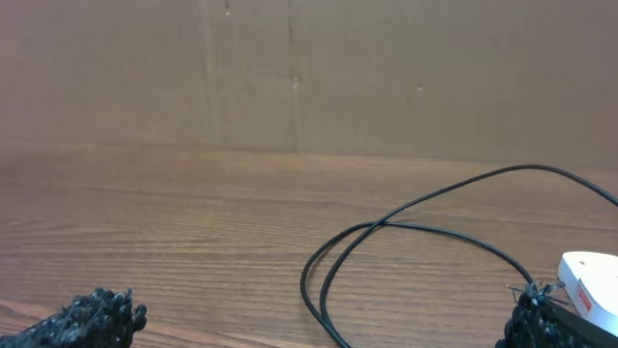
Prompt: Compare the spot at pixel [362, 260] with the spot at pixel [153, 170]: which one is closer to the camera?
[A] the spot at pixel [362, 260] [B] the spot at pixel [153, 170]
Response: [A] the spot at pixel [362, 260]

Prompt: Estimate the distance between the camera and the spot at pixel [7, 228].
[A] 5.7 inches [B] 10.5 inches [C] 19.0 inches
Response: [C] 19.0 inches

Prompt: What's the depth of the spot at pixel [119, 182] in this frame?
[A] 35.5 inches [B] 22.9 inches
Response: [B] 22.9 inches

